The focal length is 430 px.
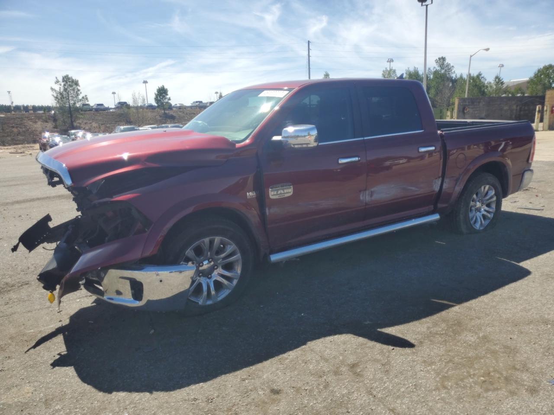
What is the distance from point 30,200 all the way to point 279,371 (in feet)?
27.6

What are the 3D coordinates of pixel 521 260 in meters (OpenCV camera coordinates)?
(2.78, 0.60, 4.84)

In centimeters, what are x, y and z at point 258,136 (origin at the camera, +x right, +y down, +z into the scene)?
(-17, -65, 389)

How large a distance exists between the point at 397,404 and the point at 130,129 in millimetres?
25964

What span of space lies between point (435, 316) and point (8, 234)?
242 inches

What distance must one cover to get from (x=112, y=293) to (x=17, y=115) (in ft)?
228

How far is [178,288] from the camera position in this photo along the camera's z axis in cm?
327

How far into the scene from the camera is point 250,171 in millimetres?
3775

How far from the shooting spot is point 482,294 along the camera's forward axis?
13.1 ft

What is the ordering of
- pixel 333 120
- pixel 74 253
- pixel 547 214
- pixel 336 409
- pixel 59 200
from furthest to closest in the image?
pixel 59 200, pixel 547 214, pixel 333 120, pixel 74 253, pixel 336 409

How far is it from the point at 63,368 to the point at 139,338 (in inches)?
22.2

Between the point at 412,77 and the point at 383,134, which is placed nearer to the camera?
the point at 383,134

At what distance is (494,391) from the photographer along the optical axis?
8.74 feet

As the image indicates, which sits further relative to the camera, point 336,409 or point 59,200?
point 59,200

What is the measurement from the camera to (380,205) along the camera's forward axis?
4676 mm

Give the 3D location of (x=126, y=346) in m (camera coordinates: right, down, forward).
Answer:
(-1.16, 1.08, 3.29)

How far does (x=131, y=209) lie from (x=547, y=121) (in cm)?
3104

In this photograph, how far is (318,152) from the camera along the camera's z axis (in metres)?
4.15

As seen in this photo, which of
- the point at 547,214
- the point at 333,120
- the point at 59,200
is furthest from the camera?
the point at 59,200

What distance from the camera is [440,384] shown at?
108 inches

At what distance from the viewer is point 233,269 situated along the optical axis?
12.5 ft

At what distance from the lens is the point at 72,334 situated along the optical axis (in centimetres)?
350

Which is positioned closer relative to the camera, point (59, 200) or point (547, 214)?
point (547, 214)
